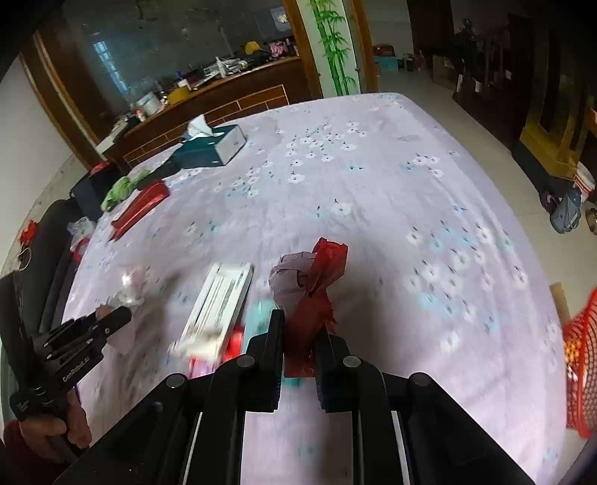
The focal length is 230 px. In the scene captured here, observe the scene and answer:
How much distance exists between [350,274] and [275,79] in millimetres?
904

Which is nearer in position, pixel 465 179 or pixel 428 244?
pixel 428 244

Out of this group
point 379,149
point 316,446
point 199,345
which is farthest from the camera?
point 379,149

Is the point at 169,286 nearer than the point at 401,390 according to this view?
No

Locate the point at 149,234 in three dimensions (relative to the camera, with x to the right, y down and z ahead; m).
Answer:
(-0.266, -0.042, 0.360)

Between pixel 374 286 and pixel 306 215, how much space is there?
0.408ft

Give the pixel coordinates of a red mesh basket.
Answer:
(582, 365)

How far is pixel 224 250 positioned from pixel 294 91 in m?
0.854

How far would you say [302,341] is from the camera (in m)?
0.105

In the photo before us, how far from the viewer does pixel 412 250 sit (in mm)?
218

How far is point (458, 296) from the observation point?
6.96 inches

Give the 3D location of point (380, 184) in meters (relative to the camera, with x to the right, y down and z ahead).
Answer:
(0.114, -0.097, 0.280)

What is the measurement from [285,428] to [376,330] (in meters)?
0.120

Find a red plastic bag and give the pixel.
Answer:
(317, 298)

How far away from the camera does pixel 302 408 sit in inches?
6.54

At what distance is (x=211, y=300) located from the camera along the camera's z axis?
0.725ft

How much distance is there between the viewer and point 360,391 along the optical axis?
6.2 cm

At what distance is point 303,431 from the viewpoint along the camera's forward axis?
15.4 cm

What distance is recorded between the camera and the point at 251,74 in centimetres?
68.9
